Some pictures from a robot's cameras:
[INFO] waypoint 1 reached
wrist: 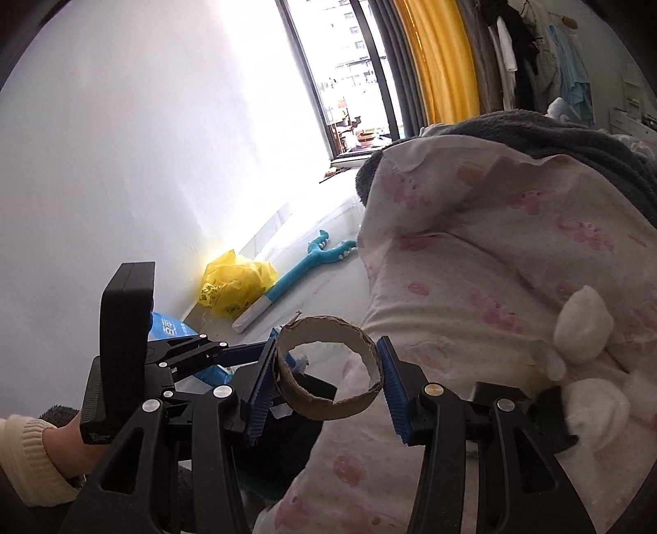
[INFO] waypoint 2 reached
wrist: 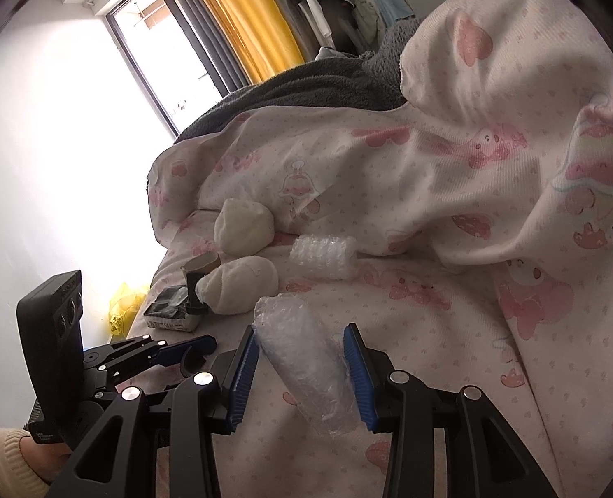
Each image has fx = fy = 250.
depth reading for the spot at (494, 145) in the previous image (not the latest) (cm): 19.4
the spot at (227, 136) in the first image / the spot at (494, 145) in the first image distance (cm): 128.9
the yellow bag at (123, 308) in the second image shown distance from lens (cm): 93.7
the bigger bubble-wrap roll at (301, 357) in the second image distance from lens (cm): 9.6
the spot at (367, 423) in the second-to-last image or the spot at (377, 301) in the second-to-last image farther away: spot at (377, 301) in the second-to-last image
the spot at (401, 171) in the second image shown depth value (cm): 16.6
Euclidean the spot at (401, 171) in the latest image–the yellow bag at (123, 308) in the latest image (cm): 124.8
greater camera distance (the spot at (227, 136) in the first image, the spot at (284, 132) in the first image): spot at (284, 132) in the first image
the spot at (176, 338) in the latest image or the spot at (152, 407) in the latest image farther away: spot at (176, 338) in the latest image
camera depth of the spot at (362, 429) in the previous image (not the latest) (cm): 17.0
